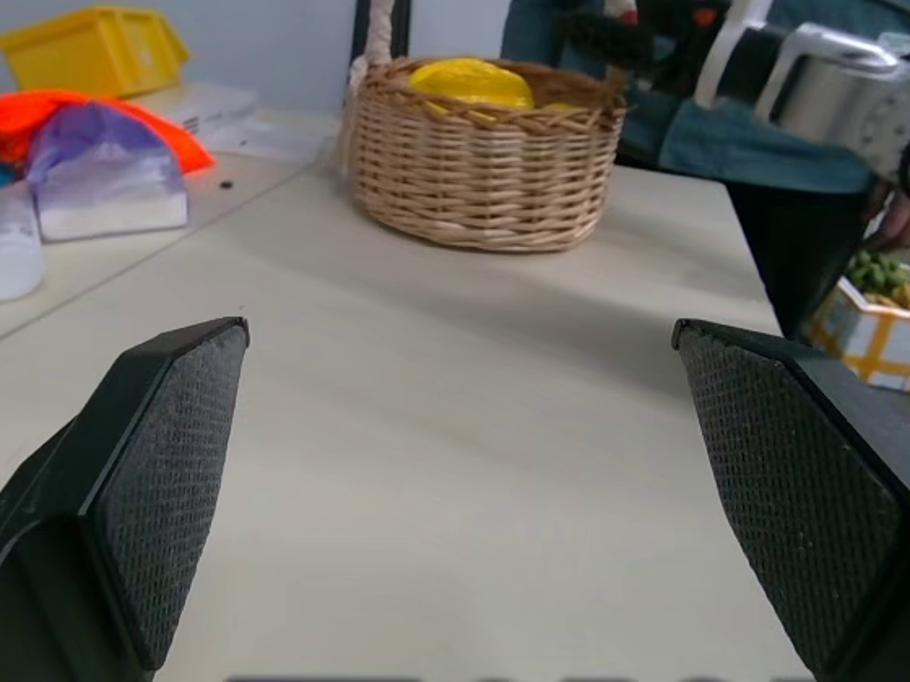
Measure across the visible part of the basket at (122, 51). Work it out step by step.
Physical span ~ 20.5 cm
Endpoints: (2, 51), (189, 51)
Apparent span = 189 - 2 = 187 px
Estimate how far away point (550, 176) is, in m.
0.427
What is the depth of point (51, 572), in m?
0.057
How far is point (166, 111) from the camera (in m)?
0.624
